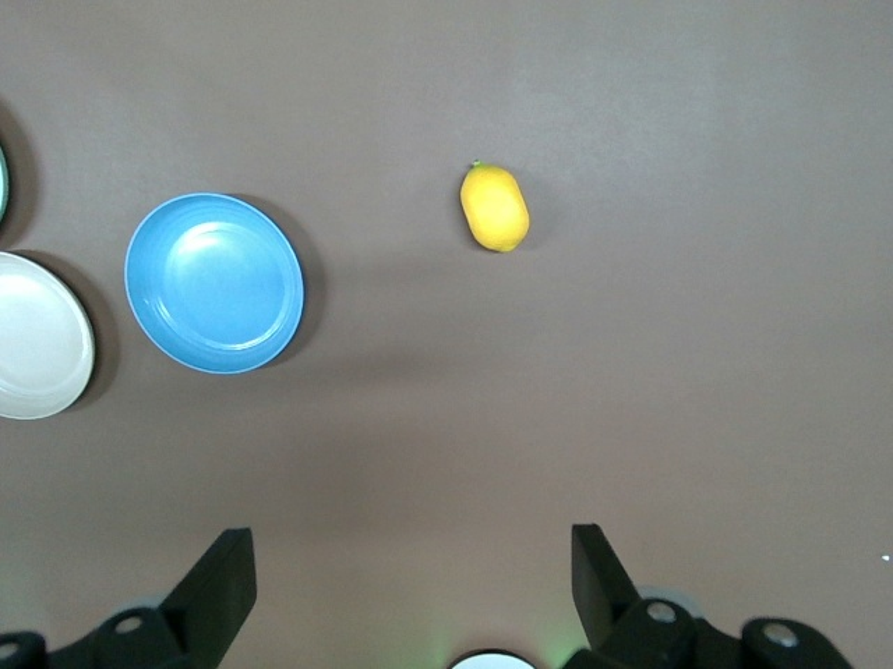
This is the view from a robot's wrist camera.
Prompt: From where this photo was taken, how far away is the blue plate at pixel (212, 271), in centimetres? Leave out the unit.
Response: 59.1

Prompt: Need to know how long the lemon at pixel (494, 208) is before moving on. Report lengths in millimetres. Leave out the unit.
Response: 93

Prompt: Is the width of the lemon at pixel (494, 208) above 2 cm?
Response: yes

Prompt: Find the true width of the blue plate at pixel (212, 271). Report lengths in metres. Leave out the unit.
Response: 0.194

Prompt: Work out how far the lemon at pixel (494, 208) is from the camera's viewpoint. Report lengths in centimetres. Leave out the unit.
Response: 50.9

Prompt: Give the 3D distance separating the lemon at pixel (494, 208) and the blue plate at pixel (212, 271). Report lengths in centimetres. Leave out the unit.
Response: 31.8

